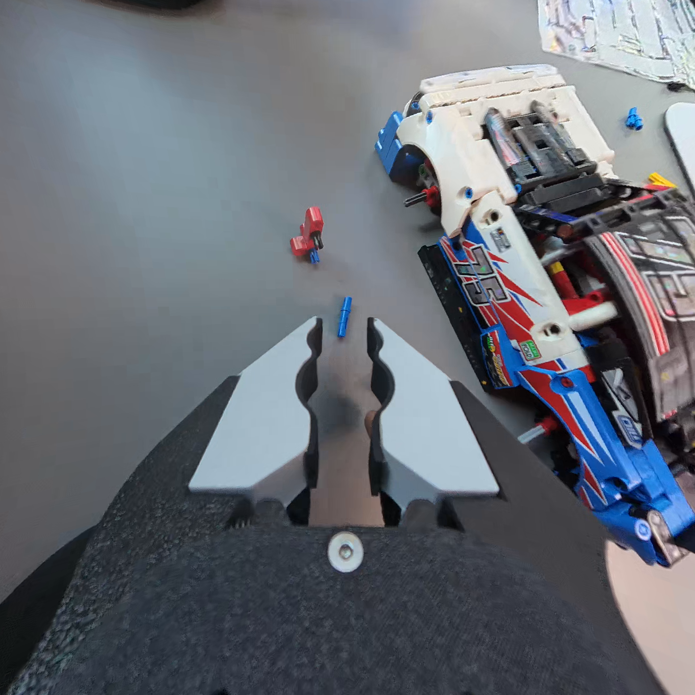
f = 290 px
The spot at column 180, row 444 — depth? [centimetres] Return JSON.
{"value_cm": 7.2}

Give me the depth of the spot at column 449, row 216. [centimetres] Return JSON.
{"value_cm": 15.9}

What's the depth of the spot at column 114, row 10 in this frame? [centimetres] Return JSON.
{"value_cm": 18.7}

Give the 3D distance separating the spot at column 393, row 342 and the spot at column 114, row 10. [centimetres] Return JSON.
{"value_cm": 28.2}

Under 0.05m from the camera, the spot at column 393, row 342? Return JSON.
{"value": false}

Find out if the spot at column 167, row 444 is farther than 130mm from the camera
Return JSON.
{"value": false}

